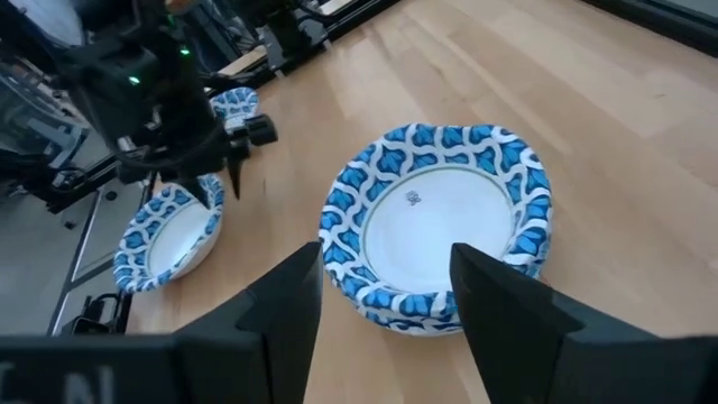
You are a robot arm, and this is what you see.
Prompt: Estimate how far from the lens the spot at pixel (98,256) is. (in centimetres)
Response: 250.8 centimetres

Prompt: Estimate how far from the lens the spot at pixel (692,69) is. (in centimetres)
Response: 33.7 centimetres

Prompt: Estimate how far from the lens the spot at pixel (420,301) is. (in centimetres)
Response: 23.3 centimetres

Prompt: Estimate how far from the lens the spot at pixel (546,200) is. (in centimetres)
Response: 24.2 centimetres

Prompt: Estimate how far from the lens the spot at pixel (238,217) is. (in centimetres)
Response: 51.2 centimetres

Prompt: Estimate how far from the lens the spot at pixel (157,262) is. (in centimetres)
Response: 52.7 centimetres

